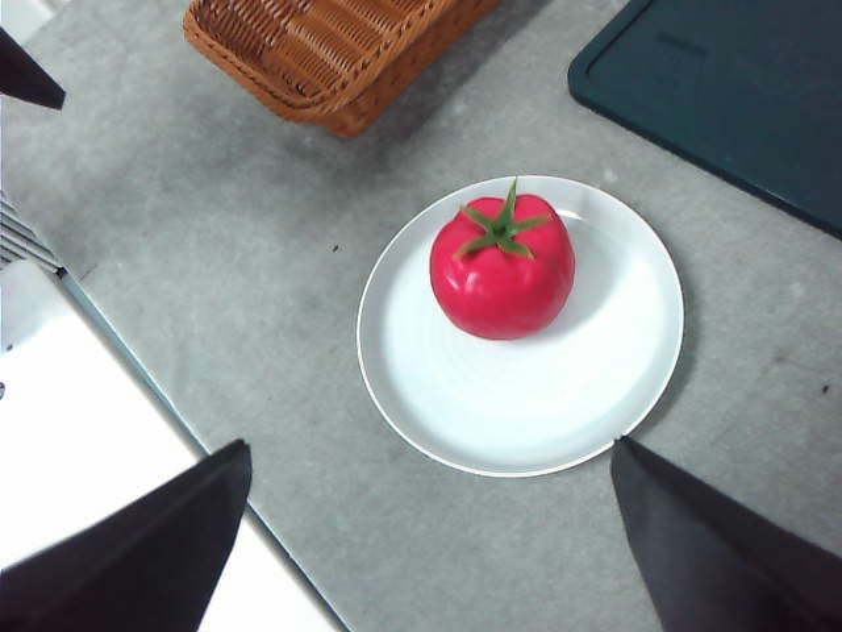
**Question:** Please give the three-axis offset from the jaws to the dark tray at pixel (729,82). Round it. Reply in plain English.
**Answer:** That's 0.19 metres to the right, 0.07 metres up and 0.30 metres forward.

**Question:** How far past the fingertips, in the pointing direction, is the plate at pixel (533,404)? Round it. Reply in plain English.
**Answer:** 0.19 metres in the pointing direction.

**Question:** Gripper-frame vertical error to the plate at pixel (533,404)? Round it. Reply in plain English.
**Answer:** The up/down offset of the plate at pixel (533,404) from the tool axis, in the end effector's frame, is 0.09 metres down.

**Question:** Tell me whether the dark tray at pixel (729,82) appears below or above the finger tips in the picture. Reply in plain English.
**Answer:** In the picture, the dark tray at pixel (729,82) is above the finger tips.

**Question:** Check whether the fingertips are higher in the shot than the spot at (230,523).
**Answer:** Yes.

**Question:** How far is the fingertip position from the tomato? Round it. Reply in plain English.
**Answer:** roughly 0.18 metres

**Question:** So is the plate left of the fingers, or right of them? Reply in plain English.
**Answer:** I'm going with right.

